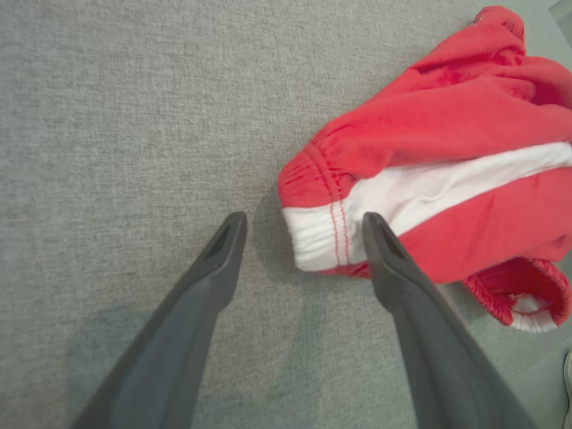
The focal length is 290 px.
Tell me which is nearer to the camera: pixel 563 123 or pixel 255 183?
pixel 255 183

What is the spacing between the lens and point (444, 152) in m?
0.12

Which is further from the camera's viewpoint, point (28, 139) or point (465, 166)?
point (465, 166)

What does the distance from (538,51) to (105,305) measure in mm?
469

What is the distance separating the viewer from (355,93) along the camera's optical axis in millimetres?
159

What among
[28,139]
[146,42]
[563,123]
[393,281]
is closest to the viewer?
[393,281]

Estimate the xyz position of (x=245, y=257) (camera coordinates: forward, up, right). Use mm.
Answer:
(120, -18, -17)

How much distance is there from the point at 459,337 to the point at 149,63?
0.14 m

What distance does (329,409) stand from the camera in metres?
0.13

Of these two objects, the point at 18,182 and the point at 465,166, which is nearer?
the point at 18,182

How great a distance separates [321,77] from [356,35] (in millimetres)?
48

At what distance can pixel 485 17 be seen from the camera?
0.21 m

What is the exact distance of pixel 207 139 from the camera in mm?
121

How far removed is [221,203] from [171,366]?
0.225 feet

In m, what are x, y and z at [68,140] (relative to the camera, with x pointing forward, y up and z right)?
(0.102, 0.026, -0.077)

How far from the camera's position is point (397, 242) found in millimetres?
86

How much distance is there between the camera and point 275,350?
0.12m

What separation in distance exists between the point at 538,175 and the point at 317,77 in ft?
0.42

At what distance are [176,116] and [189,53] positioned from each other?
3.2cm

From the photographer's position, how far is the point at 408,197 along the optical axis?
11.5 cm

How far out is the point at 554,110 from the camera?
0.16m

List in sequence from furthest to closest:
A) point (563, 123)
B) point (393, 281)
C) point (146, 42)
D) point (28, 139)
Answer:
point (563, 123), point (146, 42), point (28, 139), point (393, 281)

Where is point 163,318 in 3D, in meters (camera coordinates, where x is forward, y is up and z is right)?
(0.066, -0.023, -0.027)
